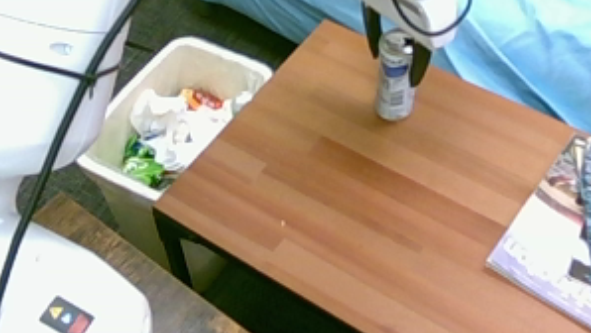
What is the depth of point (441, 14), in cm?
97.1
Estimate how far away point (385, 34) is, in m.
1.139
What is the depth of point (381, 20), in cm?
112.1
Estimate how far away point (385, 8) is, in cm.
105.9
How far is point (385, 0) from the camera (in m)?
1.051
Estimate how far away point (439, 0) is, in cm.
96.6
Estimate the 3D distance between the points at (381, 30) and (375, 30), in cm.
1.1
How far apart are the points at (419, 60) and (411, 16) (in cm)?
7.3
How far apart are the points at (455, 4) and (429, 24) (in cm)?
4.1
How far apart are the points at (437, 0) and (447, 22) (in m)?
0.034
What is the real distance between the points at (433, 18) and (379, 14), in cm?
15.5
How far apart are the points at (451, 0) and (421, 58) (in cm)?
11.0
